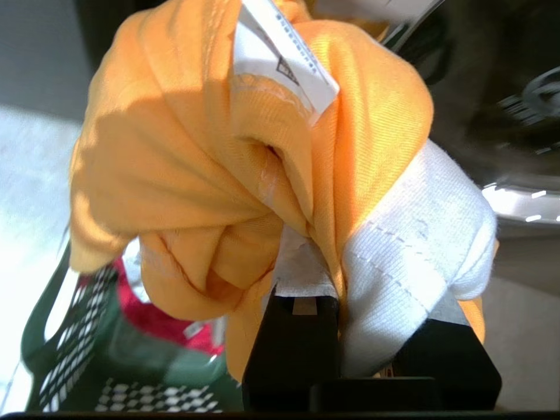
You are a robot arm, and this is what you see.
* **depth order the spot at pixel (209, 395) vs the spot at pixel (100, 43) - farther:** The spot at pixel (209, 395)
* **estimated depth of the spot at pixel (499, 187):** 43.6cm
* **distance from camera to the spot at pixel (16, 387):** 57.9cm
